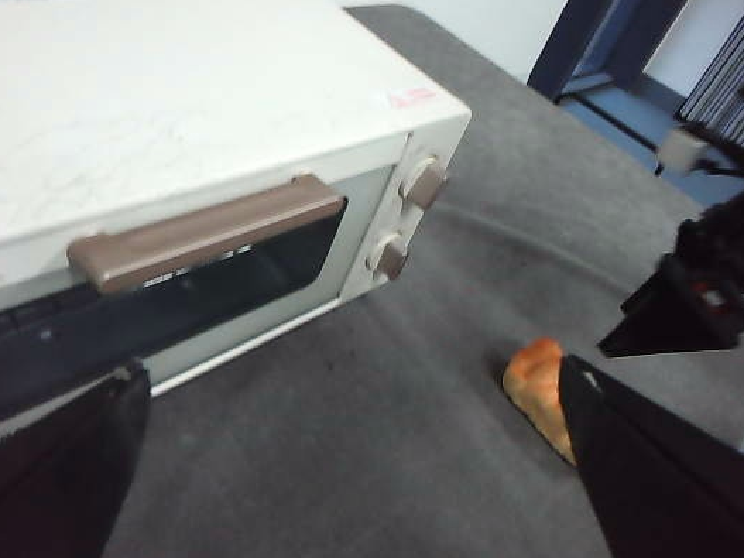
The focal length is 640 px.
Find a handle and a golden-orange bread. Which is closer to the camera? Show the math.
Handle: pixel (117, 262), depth ~ 26.3 cm
Golden-orange bread: pixel (532, 372), depth ~ 51.6 cm
Comparison: 26.3 < 51.6
Answer: handle
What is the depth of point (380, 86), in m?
0.421
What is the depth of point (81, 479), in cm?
9.7
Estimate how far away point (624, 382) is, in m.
0.595
